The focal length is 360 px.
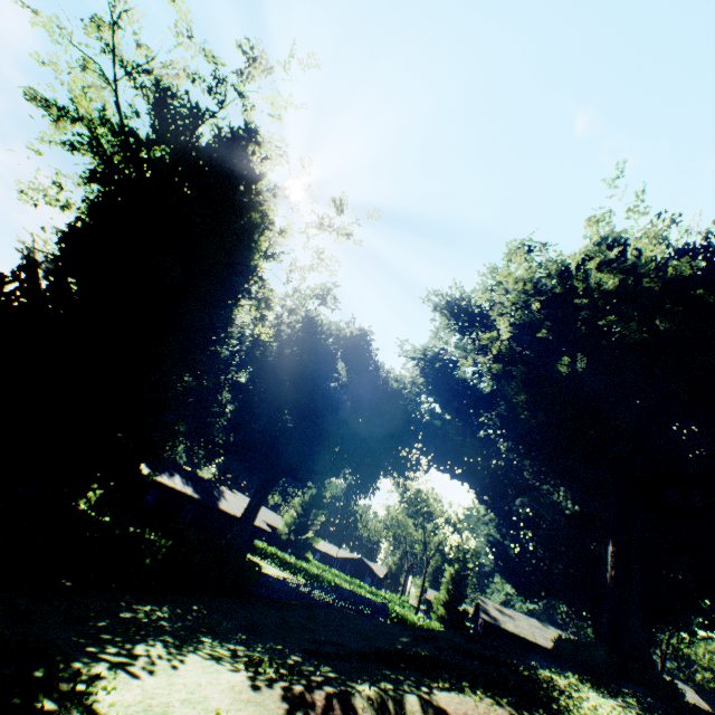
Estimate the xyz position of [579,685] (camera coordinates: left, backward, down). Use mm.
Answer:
(-7628, -12297, 11279)

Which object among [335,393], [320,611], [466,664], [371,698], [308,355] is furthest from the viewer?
[335,393]

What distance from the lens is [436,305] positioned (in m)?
36.0

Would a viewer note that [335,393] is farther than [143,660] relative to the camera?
Yes

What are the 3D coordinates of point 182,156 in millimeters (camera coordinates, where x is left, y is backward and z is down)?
(6721, -13742, -7709)

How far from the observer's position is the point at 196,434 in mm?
32438

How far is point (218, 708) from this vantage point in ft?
19.9

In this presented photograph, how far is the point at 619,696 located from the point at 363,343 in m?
30.0

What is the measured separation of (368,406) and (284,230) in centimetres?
2217

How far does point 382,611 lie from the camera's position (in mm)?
31953

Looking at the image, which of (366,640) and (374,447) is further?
(374,447)

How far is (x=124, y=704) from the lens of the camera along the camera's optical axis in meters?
5.50

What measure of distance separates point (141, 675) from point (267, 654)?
15.8 ft

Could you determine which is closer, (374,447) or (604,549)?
(604,549)

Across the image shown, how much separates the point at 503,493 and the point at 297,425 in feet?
64.5

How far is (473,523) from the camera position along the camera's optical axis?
42312 mm

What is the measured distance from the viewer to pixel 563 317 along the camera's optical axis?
2417cm

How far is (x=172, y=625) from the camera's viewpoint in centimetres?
1124

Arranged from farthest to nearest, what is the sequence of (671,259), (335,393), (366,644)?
(335,393) → (671,259) → (366,644)

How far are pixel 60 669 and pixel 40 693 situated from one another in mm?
1192

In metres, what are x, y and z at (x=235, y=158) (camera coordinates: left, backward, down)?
(4.52, -13.21, -7.37)

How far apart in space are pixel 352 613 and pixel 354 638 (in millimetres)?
9107

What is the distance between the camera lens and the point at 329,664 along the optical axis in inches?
416
